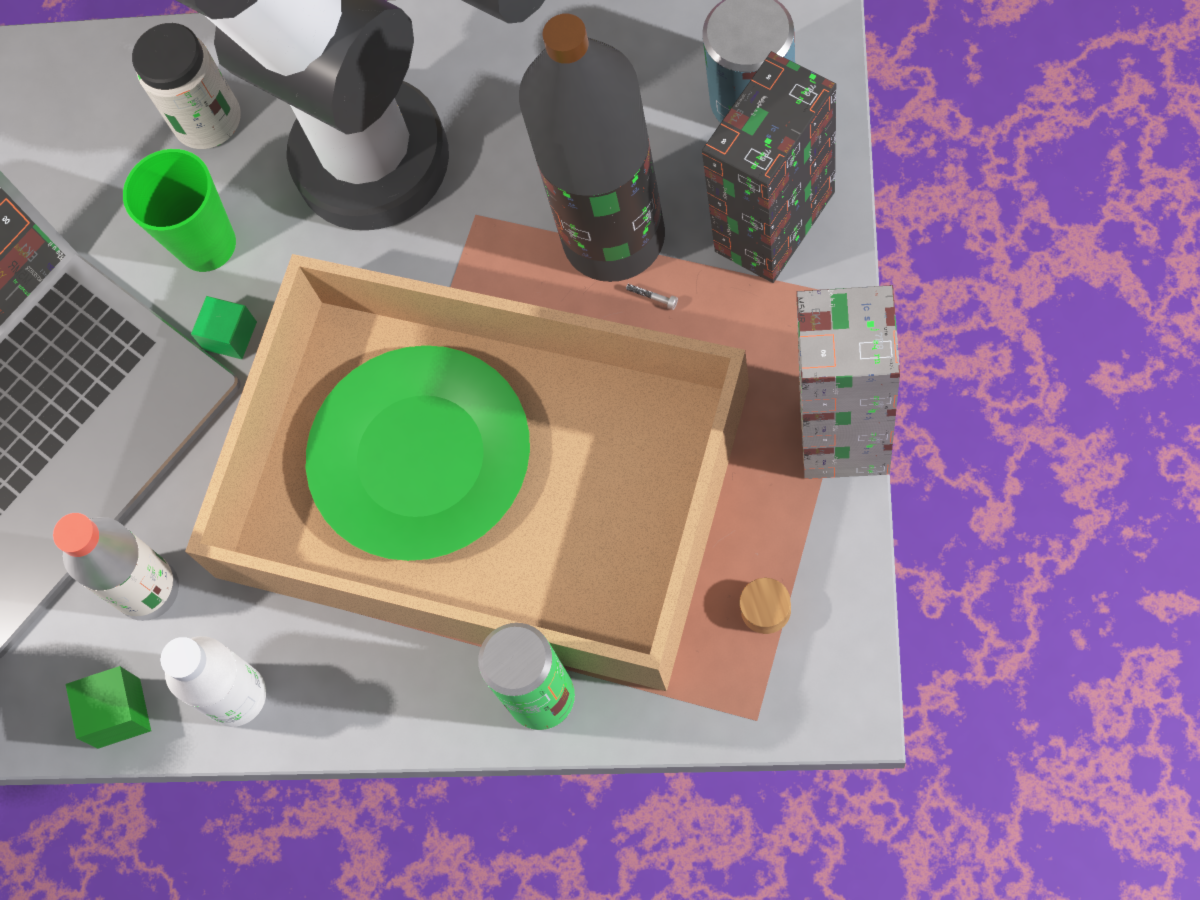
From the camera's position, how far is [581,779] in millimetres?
2316

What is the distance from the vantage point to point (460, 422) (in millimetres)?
1492

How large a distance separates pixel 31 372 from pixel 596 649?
0.563 m

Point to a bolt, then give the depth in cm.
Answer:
(654,296), 150.8 cm

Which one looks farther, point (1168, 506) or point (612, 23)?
point (1168, 506)

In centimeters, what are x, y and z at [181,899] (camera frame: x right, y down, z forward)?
(-53.4, 57.3, 232.4)

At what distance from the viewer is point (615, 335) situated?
4.698ft

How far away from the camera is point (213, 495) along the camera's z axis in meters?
1.421

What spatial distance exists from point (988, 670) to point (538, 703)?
1.124m

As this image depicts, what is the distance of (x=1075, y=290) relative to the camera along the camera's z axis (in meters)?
2.462

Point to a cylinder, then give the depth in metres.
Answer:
(765, 605), 1.395 metres

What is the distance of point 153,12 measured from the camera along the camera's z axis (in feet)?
9.148

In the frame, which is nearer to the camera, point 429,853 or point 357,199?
point 357,199

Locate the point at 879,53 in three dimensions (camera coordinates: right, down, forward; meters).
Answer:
(0.402, -0.570, 2.619)

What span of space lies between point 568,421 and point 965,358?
1.097 meters

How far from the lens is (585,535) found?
1.451 m

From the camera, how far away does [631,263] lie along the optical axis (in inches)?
59.13

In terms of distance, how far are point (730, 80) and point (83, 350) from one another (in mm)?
590

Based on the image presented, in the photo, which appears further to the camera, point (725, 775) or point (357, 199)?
point (725, 775)
